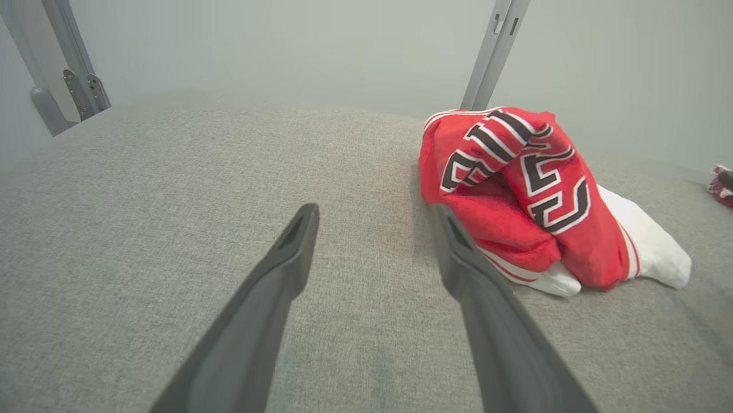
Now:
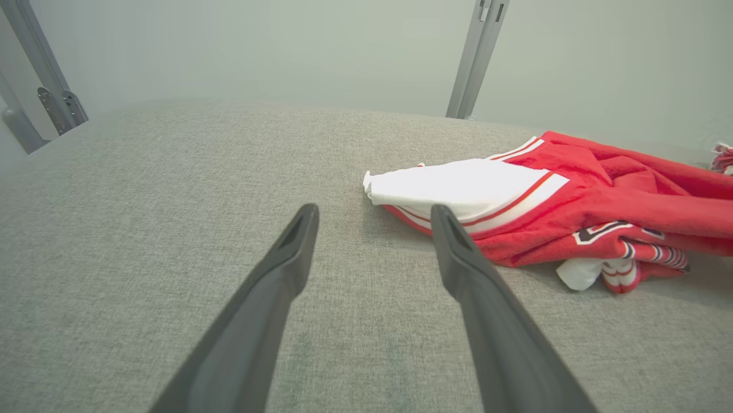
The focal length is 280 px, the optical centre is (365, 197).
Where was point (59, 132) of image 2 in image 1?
[81, 114]
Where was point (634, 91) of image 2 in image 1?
[641, 110]
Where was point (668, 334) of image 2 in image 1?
[649, 332]
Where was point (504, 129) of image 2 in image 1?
hidden
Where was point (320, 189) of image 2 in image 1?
[336, 180]
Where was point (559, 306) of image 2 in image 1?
[549, 299]
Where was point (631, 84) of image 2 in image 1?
[639, 103]
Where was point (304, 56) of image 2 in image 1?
[323, 56]
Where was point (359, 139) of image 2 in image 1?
[373, 138]
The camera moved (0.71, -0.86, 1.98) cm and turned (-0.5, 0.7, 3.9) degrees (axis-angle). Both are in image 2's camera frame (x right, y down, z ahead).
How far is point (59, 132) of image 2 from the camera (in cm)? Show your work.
Same point in image 1: (81, 114)
Lens distortion: too large to triangulate
Depth: about 69.3 cm
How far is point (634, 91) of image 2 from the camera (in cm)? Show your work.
Same point in image 1: (641, 110)
Lens distortion: too large to triangulate
Depth: about 69.8 cm
